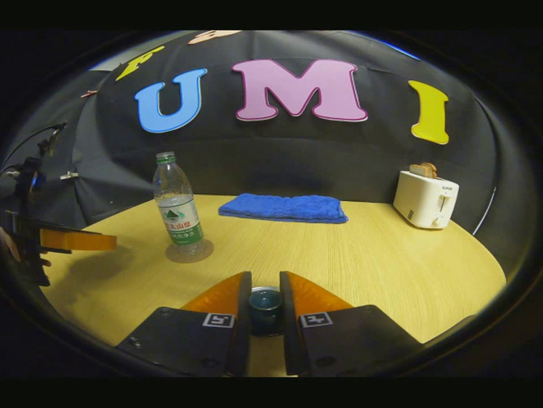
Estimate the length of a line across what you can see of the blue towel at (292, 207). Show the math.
Actual span ≈ 36.4 cm
Endpoints: (222, 205), (341, 210)
Apparent span = √((341 - 222)² + (210 - 205)²) = 119 px
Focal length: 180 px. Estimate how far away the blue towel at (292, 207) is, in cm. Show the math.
Distance = focal length · actual span / apparent span = 180 · 36.4 / 119 = 55.1 cm
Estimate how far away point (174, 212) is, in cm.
27.8
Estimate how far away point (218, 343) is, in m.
0.049
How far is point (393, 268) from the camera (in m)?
0.252
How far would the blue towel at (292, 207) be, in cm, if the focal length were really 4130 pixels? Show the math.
Distance = focal length · actual span / apparent span = 4130 · 36.4 / 119 = 1263.3 cm
